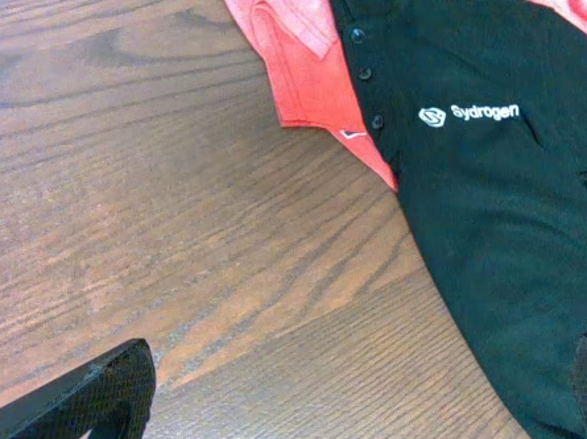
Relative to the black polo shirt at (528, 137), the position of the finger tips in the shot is lower.
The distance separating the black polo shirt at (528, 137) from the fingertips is 12.3in.
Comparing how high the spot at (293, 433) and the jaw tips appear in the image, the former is lower.
